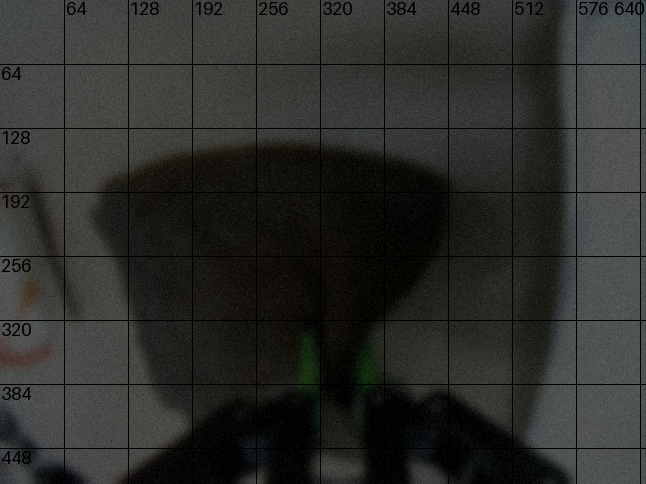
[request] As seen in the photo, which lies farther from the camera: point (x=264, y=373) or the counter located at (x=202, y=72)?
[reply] point (x=264, y=373)
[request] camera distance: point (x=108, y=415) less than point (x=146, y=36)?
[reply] no
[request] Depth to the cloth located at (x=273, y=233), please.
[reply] 13.6 centimetres
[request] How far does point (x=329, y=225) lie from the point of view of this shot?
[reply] 12.7 centimetres
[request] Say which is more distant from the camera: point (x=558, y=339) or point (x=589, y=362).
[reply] point (x=589, y=362)
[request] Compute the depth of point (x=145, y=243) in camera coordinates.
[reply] 15.7 centimetres
